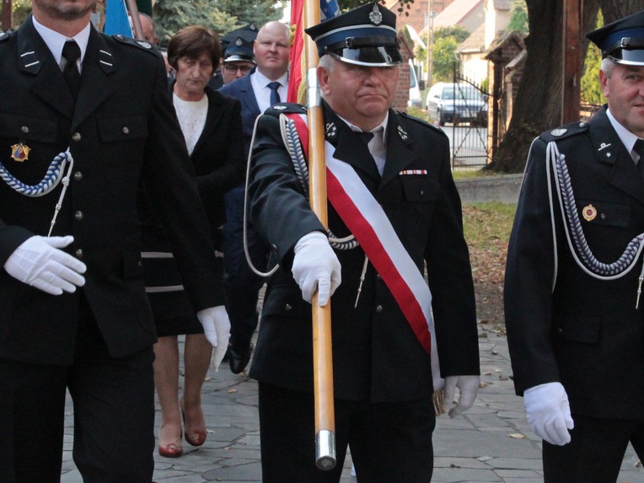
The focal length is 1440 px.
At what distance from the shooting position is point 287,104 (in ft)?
14.6

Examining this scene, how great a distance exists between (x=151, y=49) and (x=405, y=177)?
895mm

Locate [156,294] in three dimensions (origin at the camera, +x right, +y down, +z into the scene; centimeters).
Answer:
(-64, 20, 561)

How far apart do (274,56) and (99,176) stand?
4.72 metres

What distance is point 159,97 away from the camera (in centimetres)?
439

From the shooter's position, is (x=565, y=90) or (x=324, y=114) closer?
(x=324, y=114)

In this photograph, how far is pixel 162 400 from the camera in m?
7.11

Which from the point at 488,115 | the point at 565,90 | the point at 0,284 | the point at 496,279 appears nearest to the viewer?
the point at 0,284

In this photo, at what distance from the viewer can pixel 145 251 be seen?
635 centimetres

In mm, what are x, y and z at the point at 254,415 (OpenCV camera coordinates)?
(-378, 970, 8093)

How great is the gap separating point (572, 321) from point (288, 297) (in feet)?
2.90

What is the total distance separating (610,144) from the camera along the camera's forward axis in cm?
443

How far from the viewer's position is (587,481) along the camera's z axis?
4.34 meters

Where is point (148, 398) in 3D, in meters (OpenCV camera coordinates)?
(-0.50, 0.45, 4.17)

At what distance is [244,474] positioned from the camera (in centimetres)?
684

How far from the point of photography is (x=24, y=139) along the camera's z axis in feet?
13.5

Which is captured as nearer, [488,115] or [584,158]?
[584,158]

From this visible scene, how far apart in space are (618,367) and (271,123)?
129 cm

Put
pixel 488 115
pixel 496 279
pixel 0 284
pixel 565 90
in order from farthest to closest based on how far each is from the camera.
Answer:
pixel 488 115 > pixel 496 279 > pixel 565 90 > pixel 0 284

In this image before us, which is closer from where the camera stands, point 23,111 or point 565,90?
point 23,111

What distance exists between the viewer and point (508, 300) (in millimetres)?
4324

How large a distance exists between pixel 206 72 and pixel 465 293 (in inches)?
136

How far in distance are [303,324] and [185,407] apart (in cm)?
321
